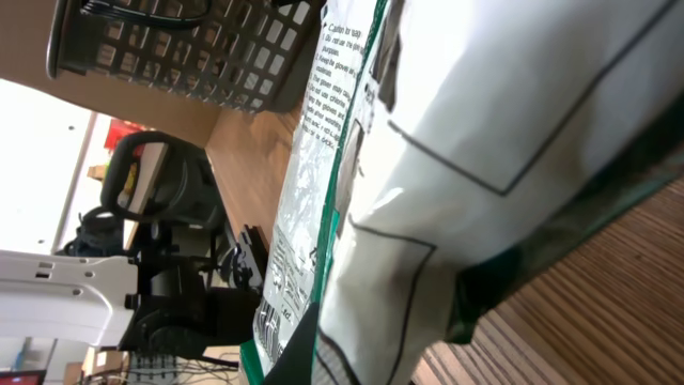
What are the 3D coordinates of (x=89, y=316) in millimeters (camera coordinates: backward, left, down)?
(-280, 204, 102)

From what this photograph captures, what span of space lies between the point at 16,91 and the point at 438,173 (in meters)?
2.519

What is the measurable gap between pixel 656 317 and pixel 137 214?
2008 mm

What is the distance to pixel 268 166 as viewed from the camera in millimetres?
530

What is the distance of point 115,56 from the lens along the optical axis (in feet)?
1.142

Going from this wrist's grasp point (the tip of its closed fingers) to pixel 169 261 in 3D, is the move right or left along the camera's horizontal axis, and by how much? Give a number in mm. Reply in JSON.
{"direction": "left", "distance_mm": 170}

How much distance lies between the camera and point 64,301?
27.0 centimetres

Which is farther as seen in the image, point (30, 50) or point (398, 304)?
point (30, 50)

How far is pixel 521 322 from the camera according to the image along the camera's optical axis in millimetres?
209

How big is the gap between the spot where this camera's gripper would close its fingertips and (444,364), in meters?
0.185

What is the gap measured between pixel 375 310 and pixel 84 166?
255.7cm

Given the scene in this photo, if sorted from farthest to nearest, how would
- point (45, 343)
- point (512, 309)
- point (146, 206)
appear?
point (45, 343), point (146, 206), point (512, 309)

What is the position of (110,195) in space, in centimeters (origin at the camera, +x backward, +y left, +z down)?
(-156.0, 103.4, 1.7)

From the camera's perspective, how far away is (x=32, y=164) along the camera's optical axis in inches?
78.89

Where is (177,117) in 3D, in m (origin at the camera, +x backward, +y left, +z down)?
(-0.775, 0.361, -0.167)

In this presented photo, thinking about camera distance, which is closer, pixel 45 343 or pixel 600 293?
pixel 600 293

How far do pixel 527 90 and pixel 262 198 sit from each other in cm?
49.7

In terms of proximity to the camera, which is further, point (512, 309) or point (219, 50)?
point (219, 50)

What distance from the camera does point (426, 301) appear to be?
66 millimetres

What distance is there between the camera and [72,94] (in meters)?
0.668

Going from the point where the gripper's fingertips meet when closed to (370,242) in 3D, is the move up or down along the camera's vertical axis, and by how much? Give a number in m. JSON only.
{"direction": "up", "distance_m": 0.026}

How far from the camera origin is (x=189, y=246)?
2401 mm

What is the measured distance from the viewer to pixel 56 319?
0.889ft

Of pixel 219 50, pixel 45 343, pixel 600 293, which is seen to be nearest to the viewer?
pixel 600 293

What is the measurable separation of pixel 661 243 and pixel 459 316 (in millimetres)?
167

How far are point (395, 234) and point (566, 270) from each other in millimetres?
186

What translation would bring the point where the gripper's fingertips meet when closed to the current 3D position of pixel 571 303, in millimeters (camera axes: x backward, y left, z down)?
(-96, -130, 27)
